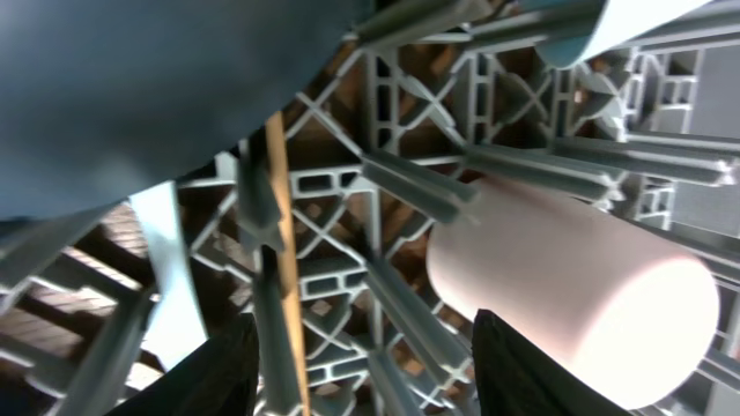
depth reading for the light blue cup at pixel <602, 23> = 90 mm.
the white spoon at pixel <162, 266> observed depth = 139 mm.
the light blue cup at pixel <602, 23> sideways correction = Right: 57 mm.
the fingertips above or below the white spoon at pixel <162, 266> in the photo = Below.
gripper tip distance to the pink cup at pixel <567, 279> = 69 mm.
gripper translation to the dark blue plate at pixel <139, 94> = Left: 40 mm; up: 62 mm; back: 4 mm.
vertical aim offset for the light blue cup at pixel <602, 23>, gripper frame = Up: 74 mm.
